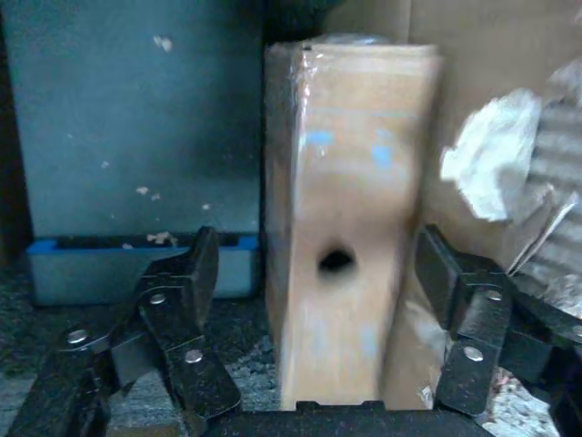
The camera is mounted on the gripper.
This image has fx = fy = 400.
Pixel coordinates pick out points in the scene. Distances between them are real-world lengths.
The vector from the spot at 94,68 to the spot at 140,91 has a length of 2.6 centimeters.
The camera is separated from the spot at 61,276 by 24.6 centimeters.
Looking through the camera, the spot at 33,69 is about 21.6 centimeters away.
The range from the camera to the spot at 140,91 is 22.6 centimeters.
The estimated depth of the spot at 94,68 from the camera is 21.9 centimeters.
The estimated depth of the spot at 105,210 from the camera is 24.5 centimeters.
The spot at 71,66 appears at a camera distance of 21.7 centimeters.
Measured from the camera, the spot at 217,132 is 24.0 centimeters away.
